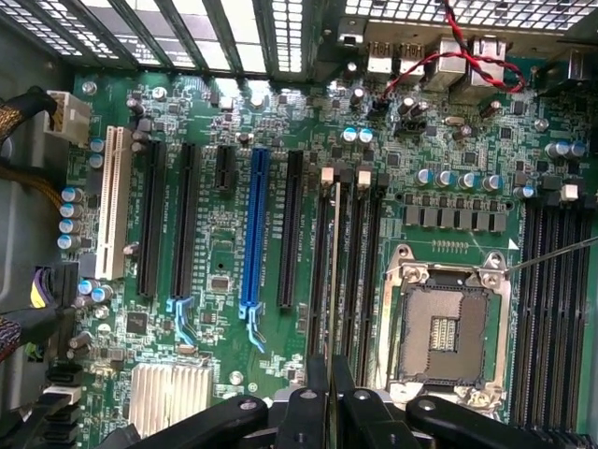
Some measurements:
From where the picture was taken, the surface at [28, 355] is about 18.9 centimetres away.
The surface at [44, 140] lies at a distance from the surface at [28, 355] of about 11.8 centimetres.
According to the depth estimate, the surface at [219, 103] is 22.0 centimetres from the camera.
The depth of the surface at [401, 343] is 21.8 centimetres.
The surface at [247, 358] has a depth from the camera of 21.9 centimetres.
